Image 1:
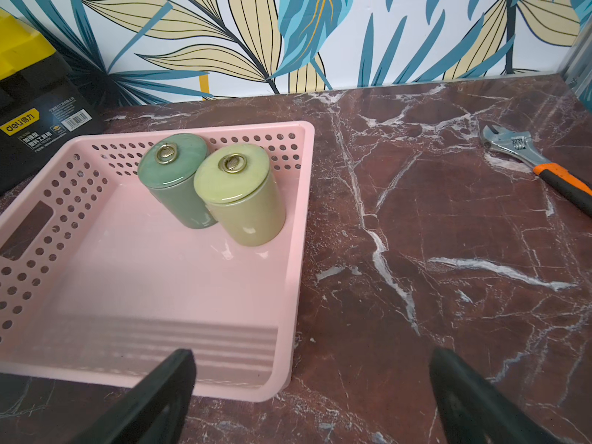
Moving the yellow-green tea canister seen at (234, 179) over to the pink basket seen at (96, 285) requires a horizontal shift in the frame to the left.
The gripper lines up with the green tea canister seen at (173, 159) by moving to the left.
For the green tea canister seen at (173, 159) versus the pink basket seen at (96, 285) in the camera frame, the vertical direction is up.
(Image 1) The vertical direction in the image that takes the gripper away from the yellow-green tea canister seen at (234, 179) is down.
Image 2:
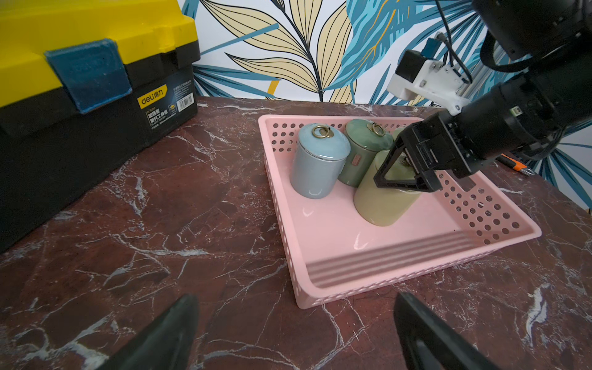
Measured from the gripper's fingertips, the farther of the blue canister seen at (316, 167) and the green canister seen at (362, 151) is the green canister.
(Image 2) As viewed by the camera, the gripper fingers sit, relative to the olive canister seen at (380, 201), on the left.
